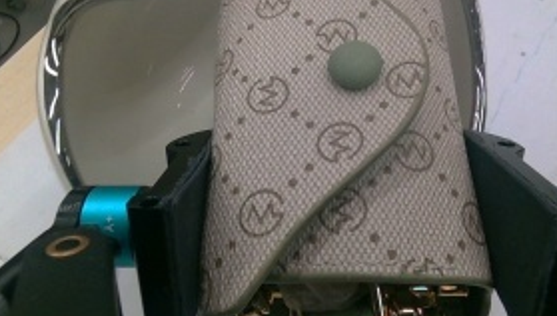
the shiny metal bowl at pixel (92,69) distance from viewpoint: 126 millimeters.
camera proximity point (458,85) vs point (386,129): Point (386,129).
point (430,183) depth (from camera): 74 millimeters.
point (106,79) compared to point (352,249), nearer: Point (352,249).
measured depth of point (416,273): 68 millimeters.
